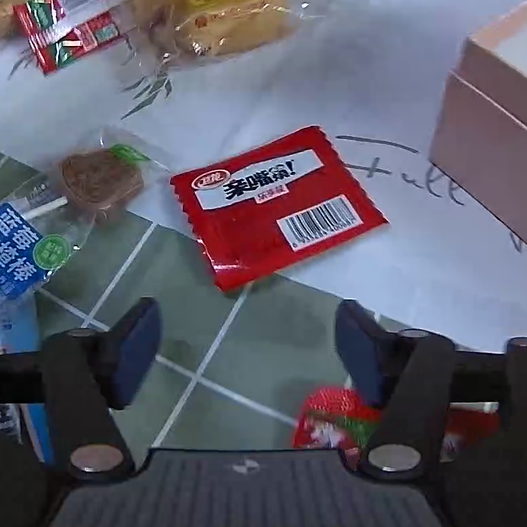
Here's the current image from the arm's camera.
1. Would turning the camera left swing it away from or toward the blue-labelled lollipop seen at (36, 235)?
Toward.
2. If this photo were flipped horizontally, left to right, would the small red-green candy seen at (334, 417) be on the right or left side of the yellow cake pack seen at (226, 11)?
Left.
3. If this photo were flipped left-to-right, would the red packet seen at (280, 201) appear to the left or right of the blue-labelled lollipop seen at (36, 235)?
Left.
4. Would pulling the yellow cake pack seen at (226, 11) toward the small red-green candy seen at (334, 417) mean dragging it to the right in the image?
Yes.
